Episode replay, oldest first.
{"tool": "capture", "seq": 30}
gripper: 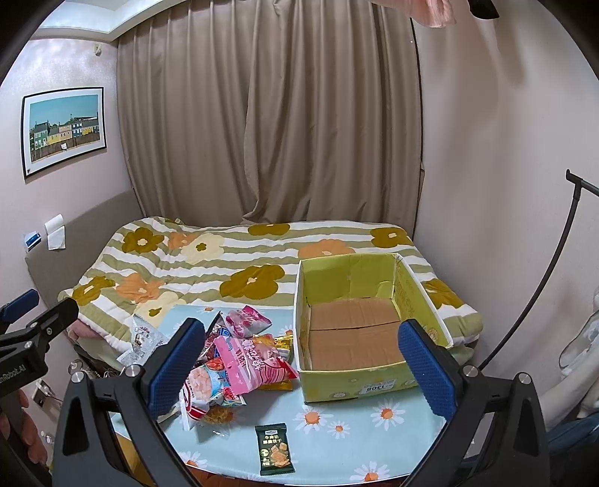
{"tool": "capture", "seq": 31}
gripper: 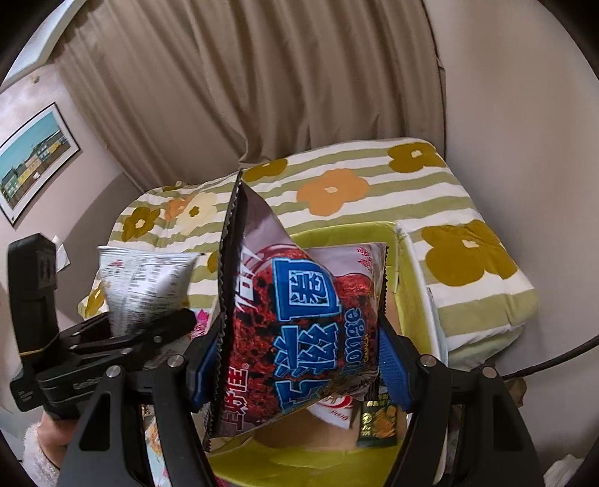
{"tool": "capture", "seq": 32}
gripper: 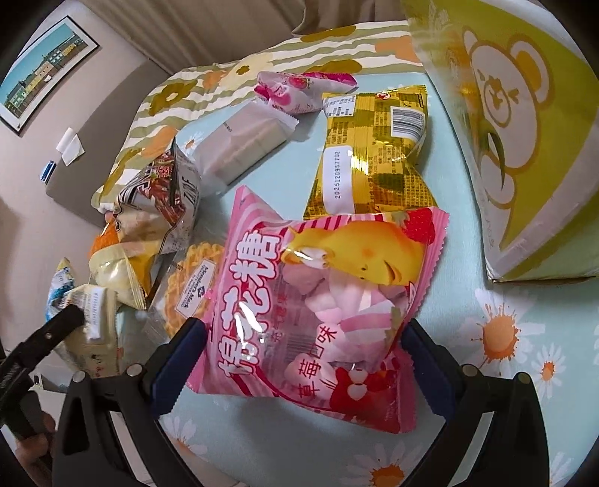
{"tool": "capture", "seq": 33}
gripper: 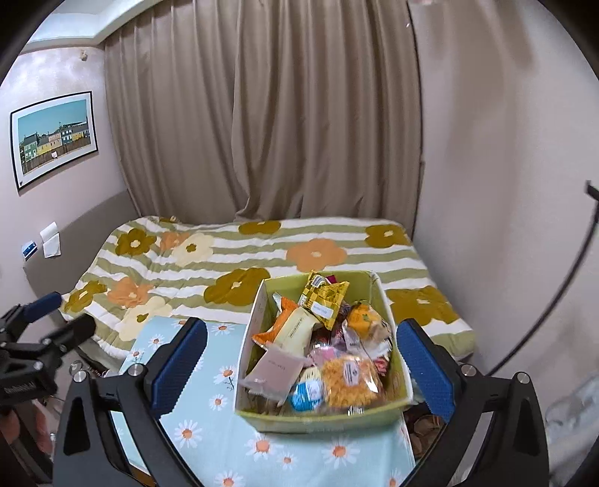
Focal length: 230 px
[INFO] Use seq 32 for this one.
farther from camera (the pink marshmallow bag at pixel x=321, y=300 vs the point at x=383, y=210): point at x=383, y=210
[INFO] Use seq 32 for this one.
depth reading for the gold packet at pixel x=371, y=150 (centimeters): 11.9
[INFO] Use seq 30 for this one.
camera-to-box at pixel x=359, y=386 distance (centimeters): 31.4
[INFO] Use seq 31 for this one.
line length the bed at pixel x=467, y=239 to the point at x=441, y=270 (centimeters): 13.7
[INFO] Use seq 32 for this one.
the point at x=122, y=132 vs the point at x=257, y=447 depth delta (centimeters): 74.5
